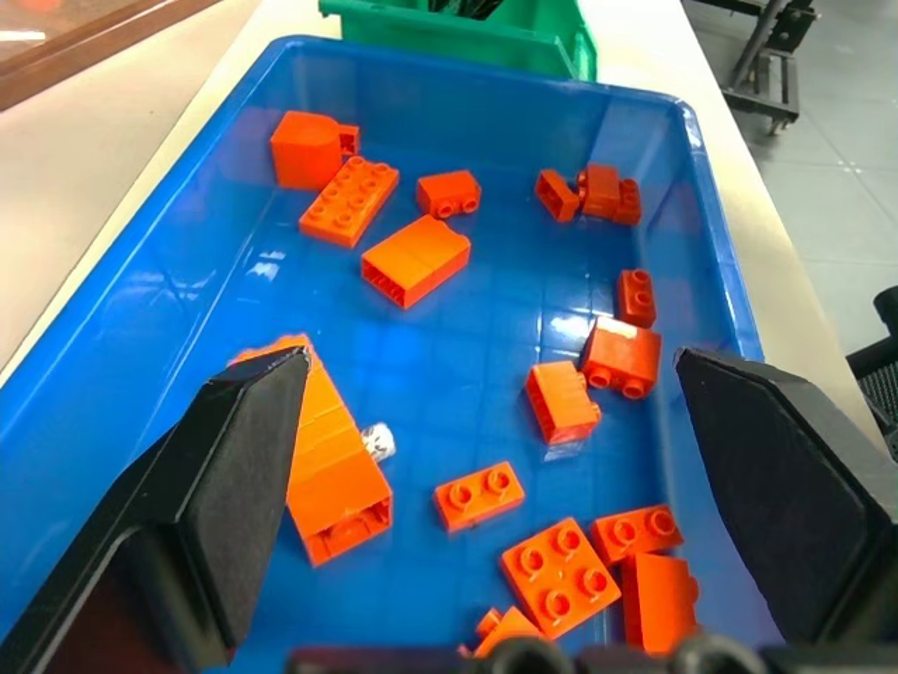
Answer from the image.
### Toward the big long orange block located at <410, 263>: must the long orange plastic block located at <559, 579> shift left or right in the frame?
Left.

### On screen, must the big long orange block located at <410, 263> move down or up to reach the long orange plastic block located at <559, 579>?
Down.

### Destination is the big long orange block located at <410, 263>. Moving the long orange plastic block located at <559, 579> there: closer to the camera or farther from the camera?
Farther.

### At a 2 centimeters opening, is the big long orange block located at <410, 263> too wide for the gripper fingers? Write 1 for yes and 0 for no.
1

